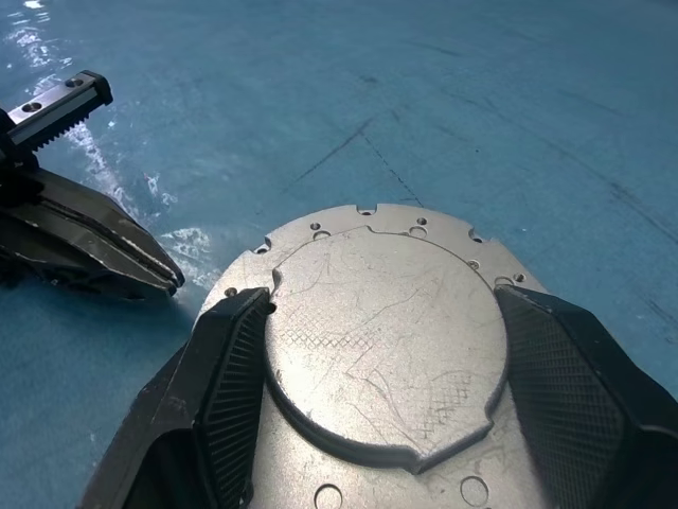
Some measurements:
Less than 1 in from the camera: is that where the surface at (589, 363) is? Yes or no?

no

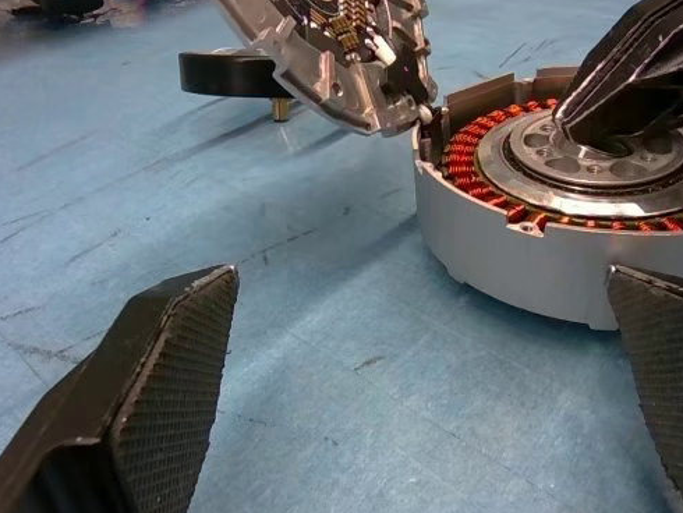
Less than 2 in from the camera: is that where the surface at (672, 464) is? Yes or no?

no

